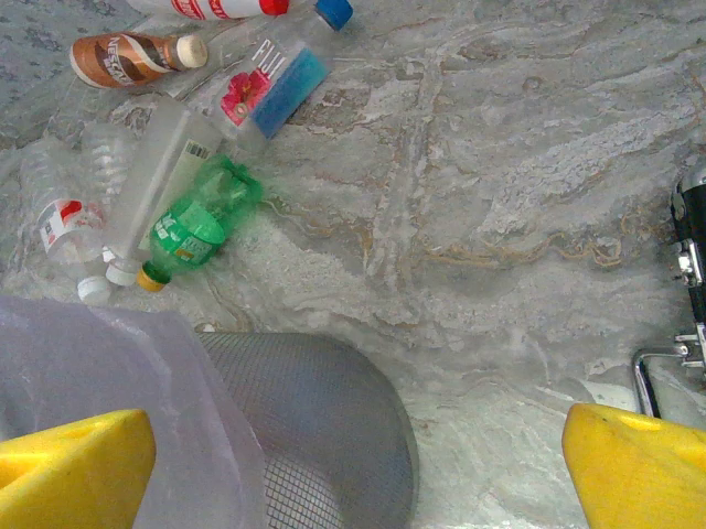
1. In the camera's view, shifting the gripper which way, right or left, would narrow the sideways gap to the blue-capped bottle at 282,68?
left
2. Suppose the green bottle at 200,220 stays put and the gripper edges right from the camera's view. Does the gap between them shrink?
no
